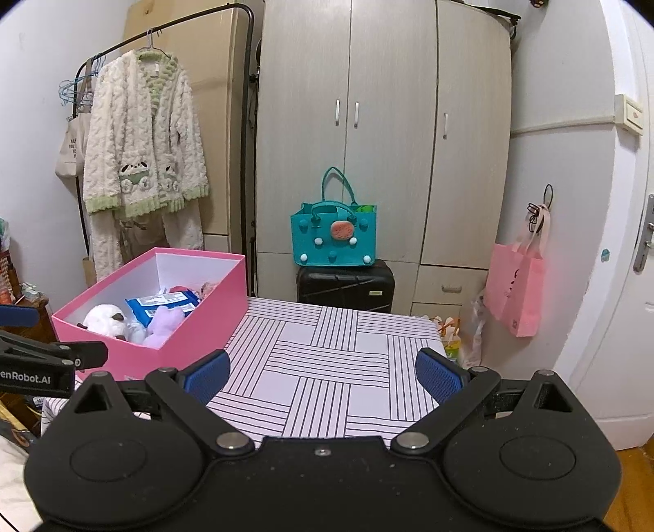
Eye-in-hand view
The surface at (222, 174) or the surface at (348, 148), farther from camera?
The surface at (222, 174).
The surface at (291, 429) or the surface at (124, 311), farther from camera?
The surface at (124, 311).
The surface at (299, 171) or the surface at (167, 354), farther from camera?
The surface at (299, 171).
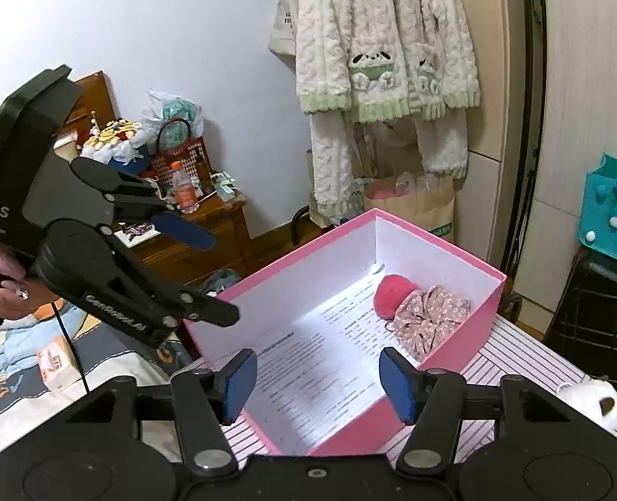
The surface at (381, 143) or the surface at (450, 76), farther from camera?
The surface at (381, 143).
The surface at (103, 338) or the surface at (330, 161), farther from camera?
The surface at (330, 161).
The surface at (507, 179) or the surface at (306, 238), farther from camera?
The surface at (306, 238).
